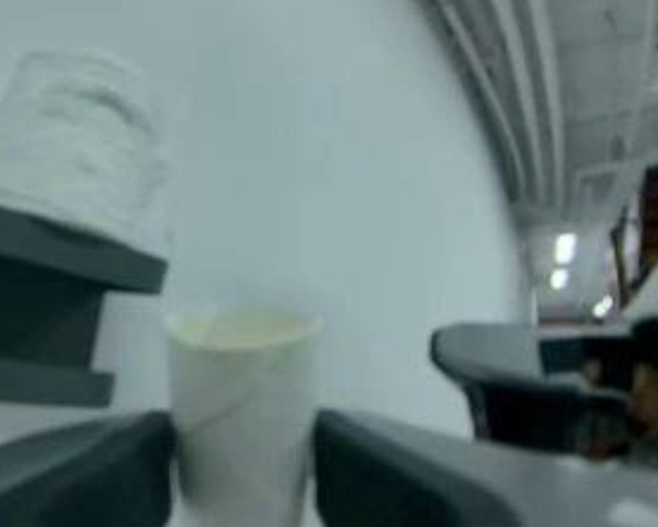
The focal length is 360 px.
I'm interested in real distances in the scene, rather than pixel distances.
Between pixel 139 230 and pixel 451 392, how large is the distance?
1.106 meters

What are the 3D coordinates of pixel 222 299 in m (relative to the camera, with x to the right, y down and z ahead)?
(-0.100, 0.035, 0.332)

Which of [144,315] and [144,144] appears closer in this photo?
[144,144]

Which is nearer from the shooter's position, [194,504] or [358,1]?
[194,504]

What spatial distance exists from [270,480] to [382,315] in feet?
1.889

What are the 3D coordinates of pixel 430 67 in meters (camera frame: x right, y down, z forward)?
(0.398, -0.705, 1.238)

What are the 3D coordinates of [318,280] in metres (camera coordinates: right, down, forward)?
(-0.014, 0.022, 0.478)

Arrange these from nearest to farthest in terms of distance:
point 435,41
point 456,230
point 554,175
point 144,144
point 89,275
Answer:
1. point 89,275
2. point 144,144
3. point 456,230
4. point 435,41
5. point 554,175

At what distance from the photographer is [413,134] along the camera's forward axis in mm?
915

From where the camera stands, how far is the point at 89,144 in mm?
136

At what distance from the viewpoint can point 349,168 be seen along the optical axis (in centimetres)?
57.8

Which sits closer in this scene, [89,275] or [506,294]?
[89,275]

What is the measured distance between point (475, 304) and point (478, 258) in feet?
0.677

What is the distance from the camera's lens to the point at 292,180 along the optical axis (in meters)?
0.441

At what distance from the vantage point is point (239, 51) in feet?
1.222

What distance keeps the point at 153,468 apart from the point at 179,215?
25.2cm

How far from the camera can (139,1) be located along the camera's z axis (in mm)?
256

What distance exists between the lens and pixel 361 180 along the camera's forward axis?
61.5 cm

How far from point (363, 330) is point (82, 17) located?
21.49 inches

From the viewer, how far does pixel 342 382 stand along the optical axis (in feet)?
1.707

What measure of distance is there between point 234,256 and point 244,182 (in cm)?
8.2

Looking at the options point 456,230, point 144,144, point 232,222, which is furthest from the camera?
point 456,230

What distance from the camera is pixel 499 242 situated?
2.279 m
